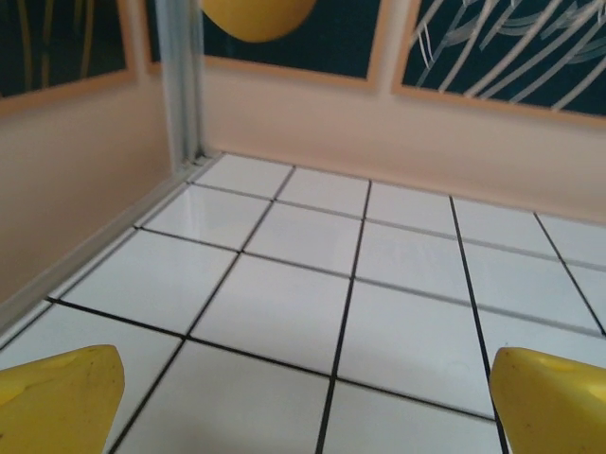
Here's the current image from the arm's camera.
What depth would a depth sensor at the camera report for the spot at pixel x=317, y=107? (in cm) Round it.
49 cm
Range to the spot at pixel x=125, y=101? (in cm) Round it.
41 cm
Along the viewing direction, how far away is the spot at pixel x=410, y=229? (in cm) Round it.
39 cm
